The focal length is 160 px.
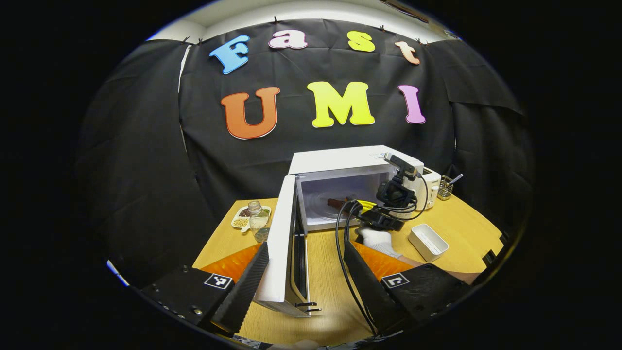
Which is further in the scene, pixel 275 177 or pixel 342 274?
pixel 275 177

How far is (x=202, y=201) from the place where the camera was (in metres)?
0.685

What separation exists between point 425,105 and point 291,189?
40.12 inches

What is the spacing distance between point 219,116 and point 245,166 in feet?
1.063

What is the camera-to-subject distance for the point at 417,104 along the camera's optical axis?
0.676 m

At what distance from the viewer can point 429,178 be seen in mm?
439

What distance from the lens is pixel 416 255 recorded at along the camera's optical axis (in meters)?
0.305

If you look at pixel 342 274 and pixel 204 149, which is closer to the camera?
pixel 342 274

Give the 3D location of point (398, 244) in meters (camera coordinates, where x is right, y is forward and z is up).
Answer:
(0.265, 0.369, -0.228)

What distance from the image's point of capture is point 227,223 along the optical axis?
535mm

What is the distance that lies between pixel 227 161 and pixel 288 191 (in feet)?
1.816

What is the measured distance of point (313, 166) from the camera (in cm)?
42.6

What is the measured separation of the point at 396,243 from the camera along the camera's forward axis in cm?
37.5

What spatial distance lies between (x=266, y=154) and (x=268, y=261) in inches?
26.13

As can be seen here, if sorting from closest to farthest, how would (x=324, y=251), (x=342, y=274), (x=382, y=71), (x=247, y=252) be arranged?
1. (x=247, y=252)
2. (x=342, y=274)
3. (x=324, y=251)
4. (x=382, y=71)

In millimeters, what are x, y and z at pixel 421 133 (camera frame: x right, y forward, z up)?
(691, 742, 307)

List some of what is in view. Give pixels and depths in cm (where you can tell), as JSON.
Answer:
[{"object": "glass bottle", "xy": [255, 211]}, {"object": "white rectangular tray", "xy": [427, 241]}, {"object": "utensil rack", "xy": [444, 187]}, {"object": "white microwave", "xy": [350, 160], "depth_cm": 44.4}]

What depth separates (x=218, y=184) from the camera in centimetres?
72.8
